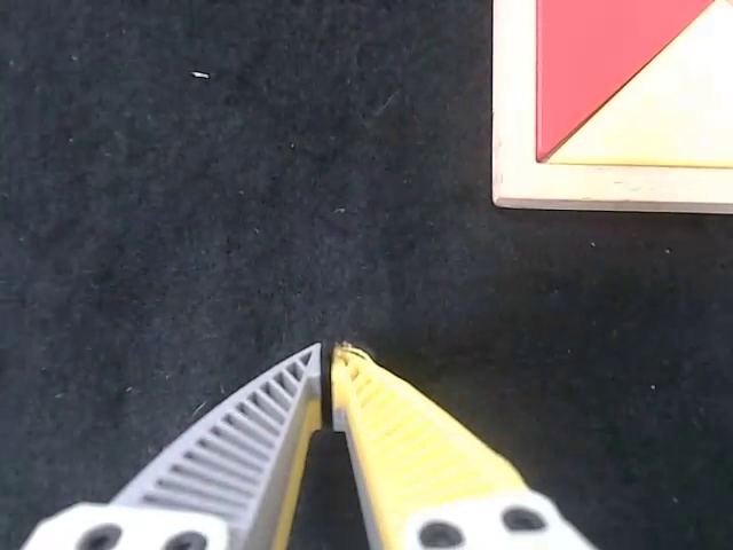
The actual distance between point [207, 235] and point [644, 135] is close to 12.7 centimetres.
Along the camera's viewing axis, point [109, 292] is 15.1 centimetres out.
Point [351, 281] appears at a camera distance of 14.8 centimetres.
The depth of point [254, 116] is 16.0 centimetres.
